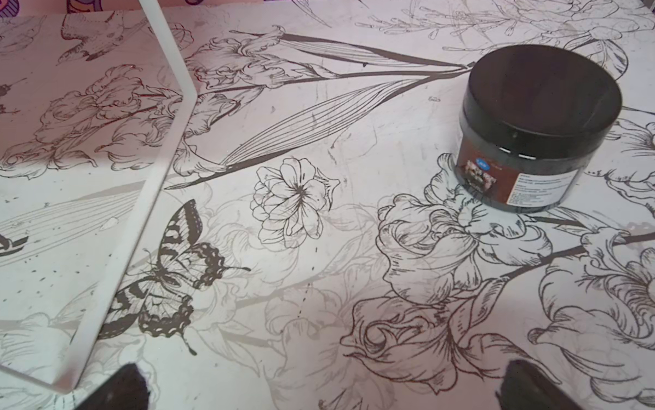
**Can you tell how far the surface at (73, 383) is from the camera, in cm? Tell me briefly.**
The camera is 18.1 cm from the surface at (73, 383).

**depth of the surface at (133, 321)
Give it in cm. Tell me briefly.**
Estimated at 19.6 cm.

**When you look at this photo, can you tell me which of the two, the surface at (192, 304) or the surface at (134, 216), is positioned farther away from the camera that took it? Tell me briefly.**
Farther: the surface at (134, 216)

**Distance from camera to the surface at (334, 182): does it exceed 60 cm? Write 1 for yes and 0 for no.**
0

